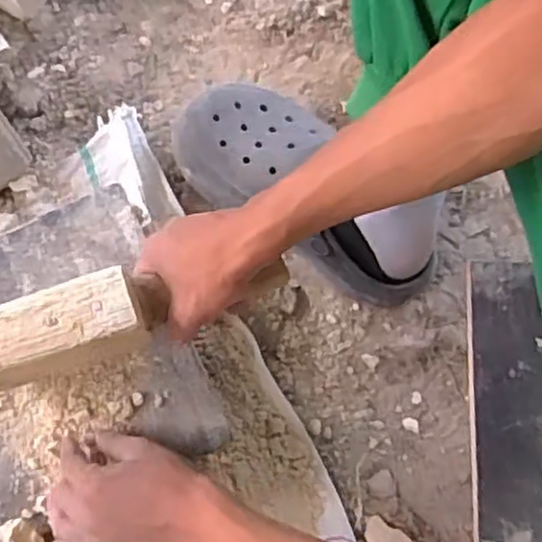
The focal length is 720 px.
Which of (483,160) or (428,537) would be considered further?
(428,537)

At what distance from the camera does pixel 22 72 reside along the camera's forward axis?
74.1 cm

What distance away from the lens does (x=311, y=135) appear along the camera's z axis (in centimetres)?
65.1

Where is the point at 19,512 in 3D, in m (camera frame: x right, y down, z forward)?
(-0.203, 0.195, 0.564)

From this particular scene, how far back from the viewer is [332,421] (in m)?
0.666

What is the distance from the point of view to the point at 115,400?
586 millimetres

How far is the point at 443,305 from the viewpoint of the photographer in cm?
69.3

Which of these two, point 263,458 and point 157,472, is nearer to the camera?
point 157,472

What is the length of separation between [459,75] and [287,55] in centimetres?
39.1

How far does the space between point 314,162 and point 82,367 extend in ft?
0.901

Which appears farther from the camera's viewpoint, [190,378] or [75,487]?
[190,378]

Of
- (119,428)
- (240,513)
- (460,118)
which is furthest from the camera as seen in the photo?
(119,428)

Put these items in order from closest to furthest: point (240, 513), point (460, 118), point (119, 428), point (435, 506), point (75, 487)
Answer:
point (460, 118)
point (240, 513)
point (75, 487)
point (119, 428)
point (435, 506)

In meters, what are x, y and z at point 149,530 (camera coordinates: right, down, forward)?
(-0.082, 0.175, 0.473)

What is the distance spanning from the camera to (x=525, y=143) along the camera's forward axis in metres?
0.398

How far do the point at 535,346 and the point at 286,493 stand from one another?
9.60 inches

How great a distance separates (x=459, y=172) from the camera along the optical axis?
1.373 feet

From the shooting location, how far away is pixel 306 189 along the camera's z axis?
44.7 cm

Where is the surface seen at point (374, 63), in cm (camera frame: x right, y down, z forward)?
(7.3, -14.6, 52.0)

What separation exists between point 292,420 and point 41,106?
0.401 metres

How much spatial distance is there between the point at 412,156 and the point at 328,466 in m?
0.340

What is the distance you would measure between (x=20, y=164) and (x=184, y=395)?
27.6cm

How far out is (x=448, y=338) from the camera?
26.71 inches
